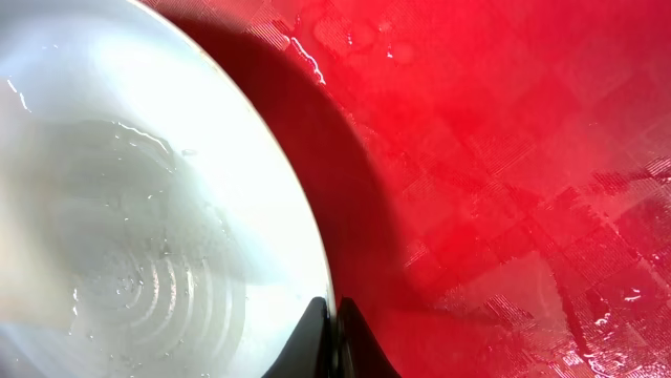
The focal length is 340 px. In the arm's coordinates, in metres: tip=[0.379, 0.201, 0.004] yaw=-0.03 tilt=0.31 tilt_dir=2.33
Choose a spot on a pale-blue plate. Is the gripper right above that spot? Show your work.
Pale-blue plate: at (136, 231)
Spot straight below the gripper: (339, 294)
Gap right in the image ≈ -0.068 m
Gap up in the image ≈ 0.016 m
Image right, in the arm's axes = (cos(yaw), sin(yaw)) = (cos(-0.03), sin(-0.03)) = (1.000, -0.030)
Image up, in the arm's axes = (-sin(yaw), cos(yaw)) = (0.030, 1.000)
Move = gap right × image right + gap up × image up = -0.068 × (1.000, -0.030) + 0.016 × (0.030, 1.000) = (-0.068, 0.018) m
Target = tip + move = (0.379, 0.201) + (-0.068, 0.018) = (0.311, 0.219) m
Length of the move = √((-0.068)² + 0.018²) = 0.070 m
Lined up (within 0.02 m)? 0.070 ≥ 0.02, so no
